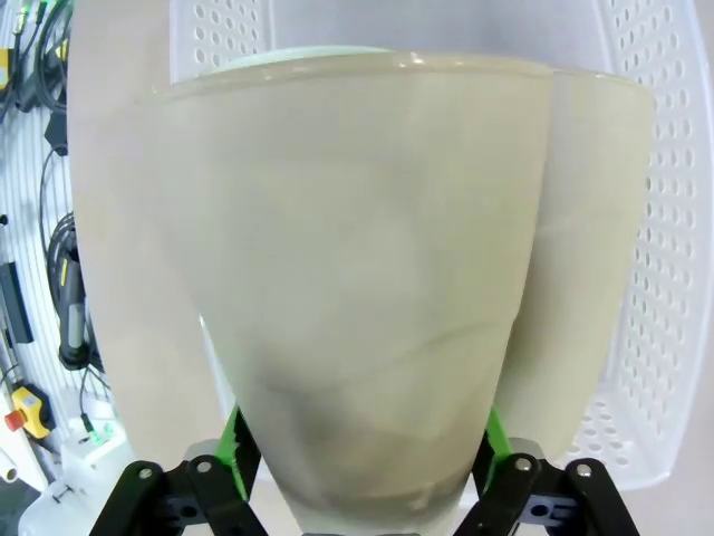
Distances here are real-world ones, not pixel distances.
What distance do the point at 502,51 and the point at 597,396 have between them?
0.646 ft

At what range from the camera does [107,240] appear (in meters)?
0.266

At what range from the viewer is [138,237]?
0.257 meters

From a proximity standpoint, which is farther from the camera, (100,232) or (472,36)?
(100,232)

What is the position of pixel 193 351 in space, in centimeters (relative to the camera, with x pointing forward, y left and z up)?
(26.8, 11.9, -5.1)

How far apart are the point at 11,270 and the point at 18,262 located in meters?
0.023

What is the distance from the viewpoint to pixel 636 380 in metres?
0.171

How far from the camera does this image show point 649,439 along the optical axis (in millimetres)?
146

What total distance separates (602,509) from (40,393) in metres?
0.877

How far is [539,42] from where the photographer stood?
16.8cm

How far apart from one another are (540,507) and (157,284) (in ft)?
0.870

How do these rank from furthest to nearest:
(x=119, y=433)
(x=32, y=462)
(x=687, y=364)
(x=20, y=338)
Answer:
1. (x=32, y=462)
2. (x=20, y=338)
3. (x=119, y=433)
4. (x=687, y=364)

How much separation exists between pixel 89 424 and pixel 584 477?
0.636 meters

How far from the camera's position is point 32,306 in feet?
1.757

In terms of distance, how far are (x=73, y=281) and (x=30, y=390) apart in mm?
408

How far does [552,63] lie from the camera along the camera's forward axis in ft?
0.555

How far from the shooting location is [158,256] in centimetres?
25.6

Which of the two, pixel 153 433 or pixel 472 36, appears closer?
pixel 472 36

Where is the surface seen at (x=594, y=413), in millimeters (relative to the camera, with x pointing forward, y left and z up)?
(189, -128, -74)

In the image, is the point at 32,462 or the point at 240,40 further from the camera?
the point at 32,462

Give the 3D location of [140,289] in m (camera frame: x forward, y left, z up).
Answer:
(0.268, 0.163, -0.008)

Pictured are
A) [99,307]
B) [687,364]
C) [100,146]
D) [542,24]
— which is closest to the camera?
[687,364]

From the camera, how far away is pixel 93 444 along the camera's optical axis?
0.461 metres
